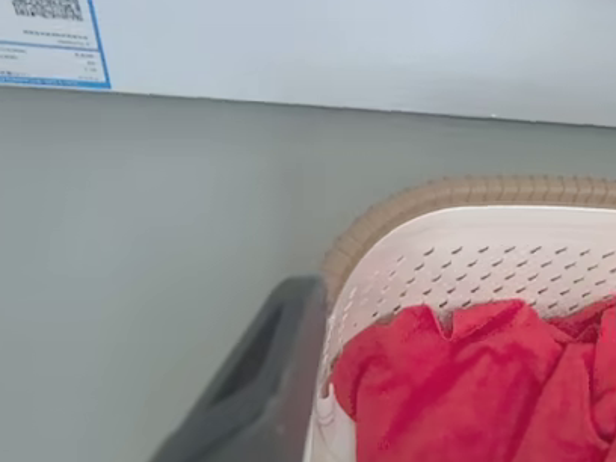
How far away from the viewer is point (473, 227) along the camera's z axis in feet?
1.065

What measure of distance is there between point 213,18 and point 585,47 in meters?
0.165

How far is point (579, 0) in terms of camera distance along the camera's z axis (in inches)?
11.43

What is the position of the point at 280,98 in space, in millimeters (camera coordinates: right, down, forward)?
(-14, -67, 388)

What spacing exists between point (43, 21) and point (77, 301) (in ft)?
0.466

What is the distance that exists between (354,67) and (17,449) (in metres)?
0.235

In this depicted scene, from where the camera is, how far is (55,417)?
0.388 m

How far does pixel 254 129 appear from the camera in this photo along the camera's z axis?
1.429 feet

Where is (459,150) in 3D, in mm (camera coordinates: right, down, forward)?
(90, -49, 441)

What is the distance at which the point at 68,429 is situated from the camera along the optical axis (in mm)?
387

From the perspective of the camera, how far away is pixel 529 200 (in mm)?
313

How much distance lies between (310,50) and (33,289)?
184 millimetres

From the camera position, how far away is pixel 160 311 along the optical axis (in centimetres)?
40.8

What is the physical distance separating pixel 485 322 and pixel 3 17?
0.252m

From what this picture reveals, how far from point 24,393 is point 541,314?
9.95 inches

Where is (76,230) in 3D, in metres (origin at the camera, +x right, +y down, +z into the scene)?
(-0.116, -0.001, 0.417)

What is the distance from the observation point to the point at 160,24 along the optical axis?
329 millimetres

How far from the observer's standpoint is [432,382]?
366mm
